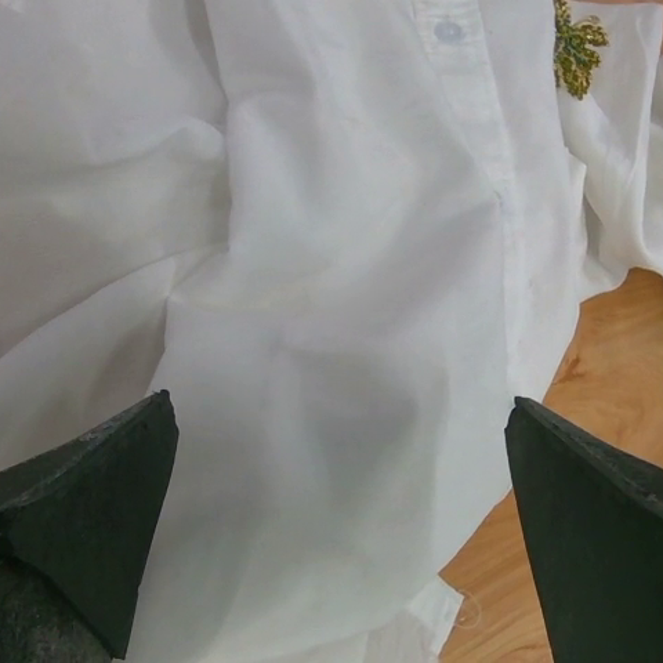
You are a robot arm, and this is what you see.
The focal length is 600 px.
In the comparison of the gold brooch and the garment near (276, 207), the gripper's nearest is the garment.
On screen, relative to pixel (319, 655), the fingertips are higher.
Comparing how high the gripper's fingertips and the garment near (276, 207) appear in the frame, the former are lower.
